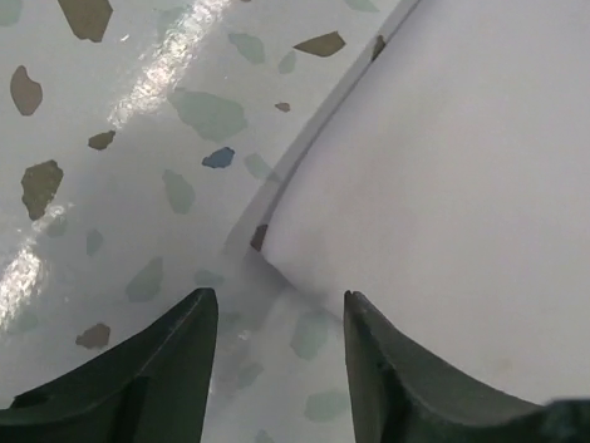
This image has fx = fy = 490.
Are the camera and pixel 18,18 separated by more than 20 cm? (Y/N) N
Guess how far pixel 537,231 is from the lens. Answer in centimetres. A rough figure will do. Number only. 21
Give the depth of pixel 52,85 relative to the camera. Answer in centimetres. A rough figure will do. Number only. 15
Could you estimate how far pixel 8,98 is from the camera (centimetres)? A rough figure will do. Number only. 15
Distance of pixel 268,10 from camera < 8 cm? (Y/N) N
